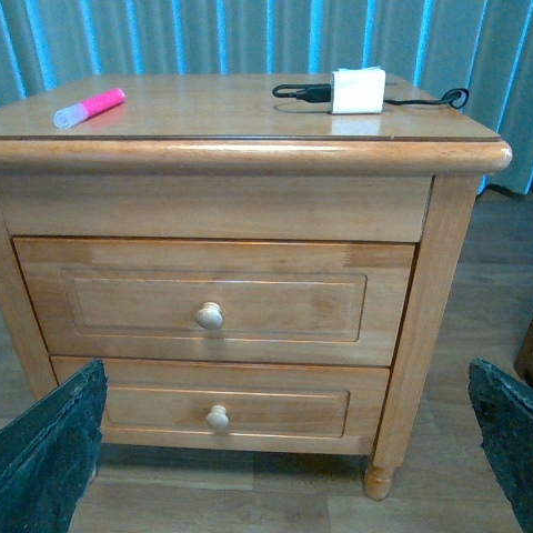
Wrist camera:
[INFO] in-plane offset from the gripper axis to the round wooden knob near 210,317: left by 1.6 in, down by 6.9 in
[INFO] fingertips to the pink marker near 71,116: 13.8 in
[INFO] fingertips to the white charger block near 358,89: 14.1 in
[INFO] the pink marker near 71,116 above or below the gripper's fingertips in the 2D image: above
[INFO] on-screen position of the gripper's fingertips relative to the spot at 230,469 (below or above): above
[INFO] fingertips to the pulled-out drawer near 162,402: 17.4 in
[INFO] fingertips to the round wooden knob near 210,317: 12.5 in
